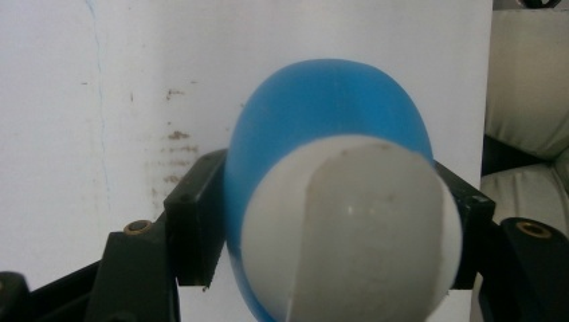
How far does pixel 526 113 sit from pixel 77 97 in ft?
1.545

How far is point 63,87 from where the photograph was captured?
0.226 metres

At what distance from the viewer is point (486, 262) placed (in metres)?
0.074

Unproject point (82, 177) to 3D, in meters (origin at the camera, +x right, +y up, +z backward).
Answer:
(-0.163, -0.014, -0.234)

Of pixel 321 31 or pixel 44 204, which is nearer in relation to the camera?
pixel 321 31

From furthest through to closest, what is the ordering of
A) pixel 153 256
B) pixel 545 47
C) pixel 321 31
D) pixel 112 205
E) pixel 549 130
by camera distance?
1. pixel 549 130
2. pixel 545 47
3. pixel 112 205
4. pixel 321 31
5. pixel 153 256

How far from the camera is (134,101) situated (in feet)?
0.739

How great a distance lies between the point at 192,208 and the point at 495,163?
0.504m

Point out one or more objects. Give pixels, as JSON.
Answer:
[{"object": "blue shoulder", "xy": [322, 101]}]

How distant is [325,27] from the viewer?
21.5cm

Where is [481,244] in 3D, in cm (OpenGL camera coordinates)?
(5.2, -2.2, -7.6)

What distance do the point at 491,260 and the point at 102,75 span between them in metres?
0.262

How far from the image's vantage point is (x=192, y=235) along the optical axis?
0.075 meters

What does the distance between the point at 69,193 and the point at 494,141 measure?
53.2 centimetres

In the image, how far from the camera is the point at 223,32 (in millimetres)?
217

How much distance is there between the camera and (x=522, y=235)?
6.8 cm

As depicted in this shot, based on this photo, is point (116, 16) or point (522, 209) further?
point (522, 209)

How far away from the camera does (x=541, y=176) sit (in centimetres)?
38.5
